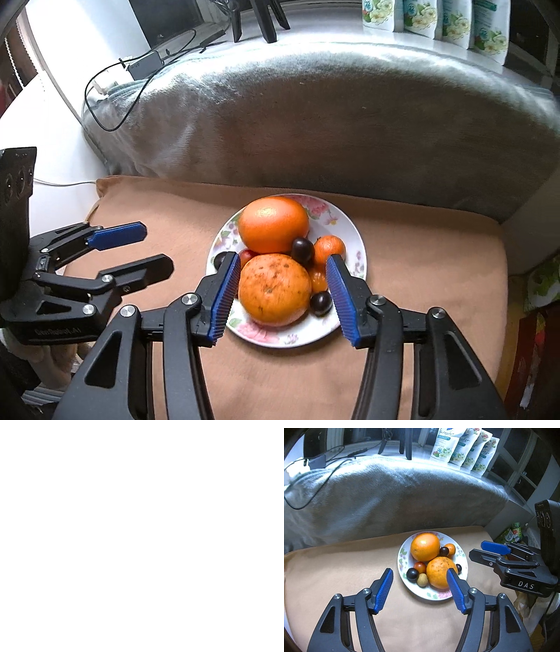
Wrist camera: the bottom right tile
Side to side, the width of the tan longan-like fruit at (422, 580) is about 0.024 m.
